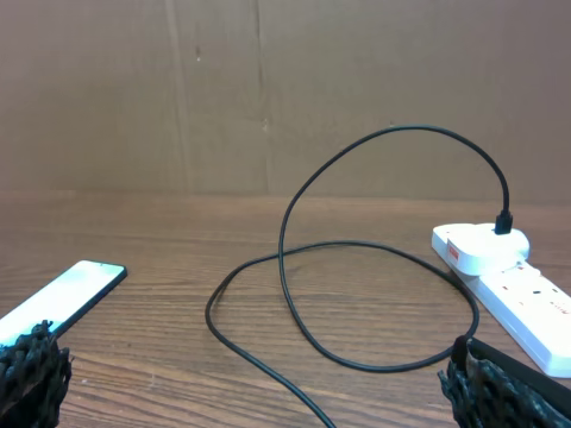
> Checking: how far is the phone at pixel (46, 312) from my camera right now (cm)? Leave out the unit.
38.7
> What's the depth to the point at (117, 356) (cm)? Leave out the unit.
33.9
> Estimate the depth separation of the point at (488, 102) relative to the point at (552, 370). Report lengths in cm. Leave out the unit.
24.1
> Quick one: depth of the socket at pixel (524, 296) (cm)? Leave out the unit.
35.1
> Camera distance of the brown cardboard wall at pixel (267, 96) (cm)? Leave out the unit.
59.6
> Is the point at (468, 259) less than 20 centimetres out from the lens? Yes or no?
no
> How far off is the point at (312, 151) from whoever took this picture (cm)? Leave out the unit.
61.7
